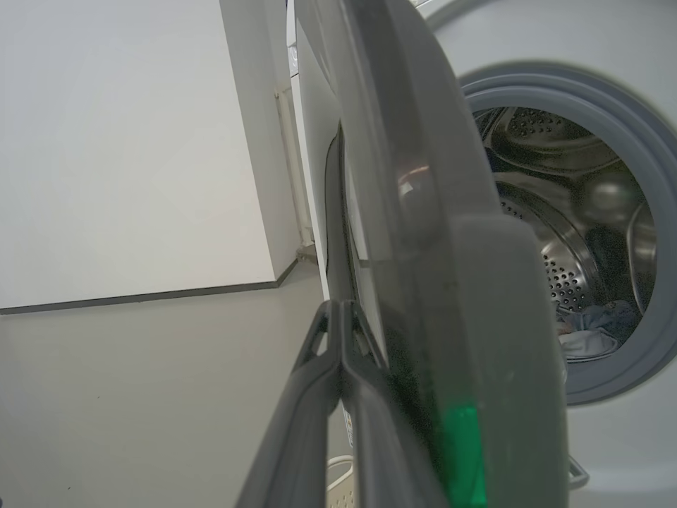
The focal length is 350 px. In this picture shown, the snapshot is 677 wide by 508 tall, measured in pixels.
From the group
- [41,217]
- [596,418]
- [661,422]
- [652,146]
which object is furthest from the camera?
[41,217]

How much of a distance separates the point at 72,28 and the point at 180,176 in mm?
810

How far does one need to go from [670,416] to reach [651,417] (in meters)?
0.01

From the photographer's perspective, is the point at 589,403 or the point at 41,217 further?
the point at 41,217

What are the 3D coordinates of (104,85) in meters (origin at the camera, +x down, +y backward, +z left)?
(-0.770, -1.513, 1.066)

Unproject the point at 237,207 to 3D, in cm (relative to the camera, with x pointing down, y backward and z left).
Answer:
(-21.6, -158.8, 46.7)

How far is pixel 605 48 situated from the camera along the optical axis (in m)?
0.21

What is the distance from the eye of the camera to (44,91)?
1554mm

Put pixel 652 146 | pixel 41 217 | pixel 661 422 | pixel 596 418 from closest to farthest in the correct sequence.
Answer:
pixel 652 146 < pixel 661 422 < pixel 596 418 < pixel 41 217

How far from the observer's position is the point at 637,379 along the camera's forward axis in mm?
256

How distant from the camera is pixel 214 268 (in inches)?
63.36

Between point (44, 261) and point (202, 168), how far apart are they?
105.3 cm

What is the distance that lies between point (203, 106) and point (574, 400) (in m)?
1.64

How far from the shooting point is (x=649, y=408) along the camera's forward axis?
0.830 ft

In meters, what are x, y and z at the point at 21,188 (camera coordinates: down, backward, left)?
(-0.339, -1.681, 1.625)

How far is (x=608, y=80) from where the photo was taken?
0.700 ft

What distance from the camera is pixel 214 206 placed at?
62.63 inches

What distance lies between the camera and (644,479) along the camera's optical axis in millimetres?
261

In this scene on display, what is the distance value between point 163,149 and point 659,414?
1773mm

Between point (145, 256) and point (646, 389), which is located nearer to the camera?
point (646, 389)

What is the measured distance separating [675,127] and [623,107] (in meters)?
0.03

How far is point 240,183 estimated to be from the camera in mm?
1575

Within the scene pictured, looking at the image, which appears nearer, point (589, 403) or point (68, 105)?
point (589, 403)
